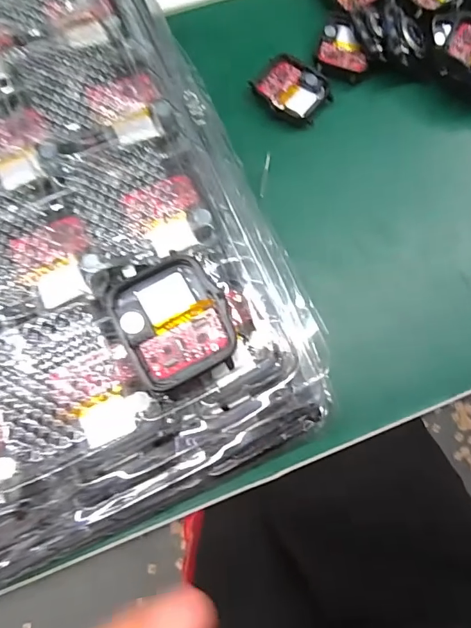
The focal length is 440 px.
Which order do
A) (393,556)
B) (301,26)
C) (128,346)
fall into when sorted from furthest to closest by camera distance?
1. (393,556)
2. (301,26)
3. (128,346)

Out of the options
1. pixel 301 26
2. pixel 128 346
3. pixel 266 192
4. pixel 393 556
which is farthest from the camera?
pixel 393 556

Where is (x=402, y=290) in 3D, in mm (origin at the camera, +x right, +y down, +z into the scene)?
(99, -14, 257)

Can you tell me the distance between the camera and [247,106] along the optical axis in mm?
269

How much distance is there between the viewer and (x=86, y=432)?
16.9 centimetres

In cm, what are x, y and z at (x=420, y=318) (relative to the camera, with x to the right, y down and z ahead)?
(10.8, 0.2, 25.3)

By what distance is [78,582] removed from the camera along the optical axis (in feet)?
2.94

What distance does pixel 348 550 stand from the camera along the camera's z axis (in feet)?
1.12

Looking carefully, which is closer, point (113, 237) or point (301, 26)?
point (113, 237)

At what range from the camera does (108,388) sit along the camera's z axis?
0.17m

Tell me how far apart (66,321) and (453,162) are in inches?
9.62

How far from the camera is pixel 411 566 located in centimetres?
32.0

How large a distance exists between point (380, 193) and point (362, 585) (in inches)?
10.95

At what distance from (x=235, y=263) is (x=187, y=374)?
0.158 ft

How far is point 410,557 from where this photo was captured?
0.32 metres

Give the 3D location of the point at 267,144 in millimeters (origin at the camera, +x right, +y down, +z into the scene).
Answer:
(20, -105, 264)

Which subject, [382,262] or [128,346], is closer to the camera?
[128,346]

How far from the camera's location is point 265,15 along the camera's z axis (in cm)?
28.8

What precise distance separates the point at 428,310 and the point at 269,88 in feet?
0.55

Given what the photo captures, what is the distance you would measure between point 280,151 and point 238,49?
8.1cm

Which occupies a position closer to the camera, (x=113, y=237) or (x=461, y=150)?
(x=113, y=237)

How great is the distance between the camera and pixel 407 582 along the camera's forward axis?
0.32 metres

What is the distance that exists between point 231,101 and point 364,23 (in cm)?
9.9
